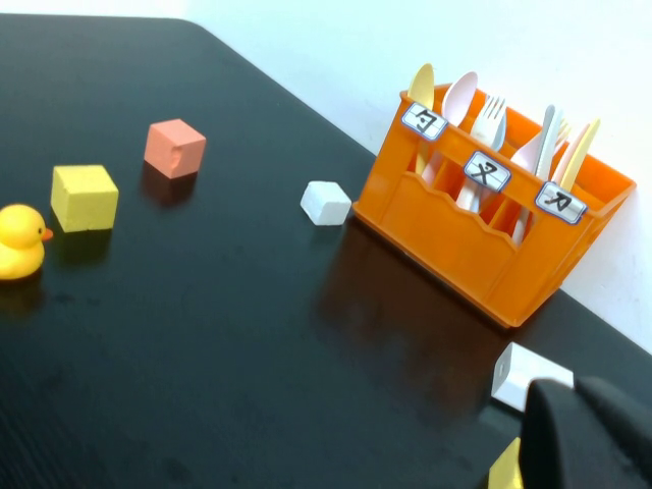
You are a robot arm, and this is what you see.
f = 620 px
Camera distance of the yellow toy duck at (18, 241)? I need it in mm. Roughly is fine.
392 mm.
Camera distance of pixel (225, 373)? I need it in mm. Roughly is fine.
405 mm.
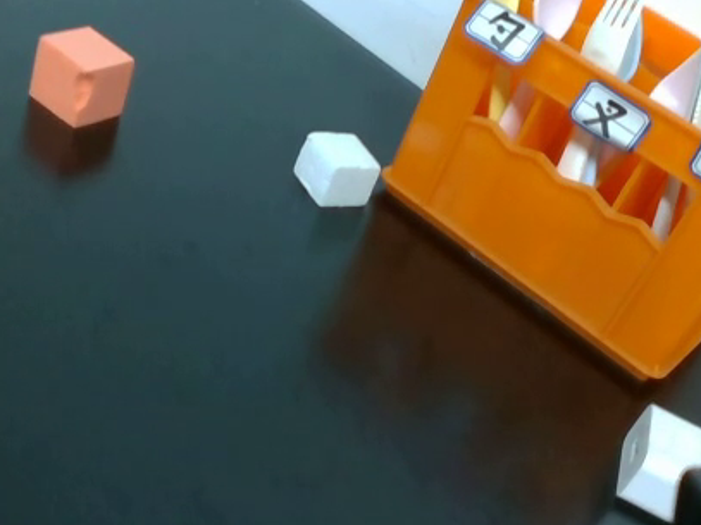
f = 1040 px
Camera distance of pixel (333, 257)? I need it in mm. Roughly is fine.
550 mm.
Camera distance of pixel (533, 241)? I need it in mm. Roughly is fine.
573 mm.
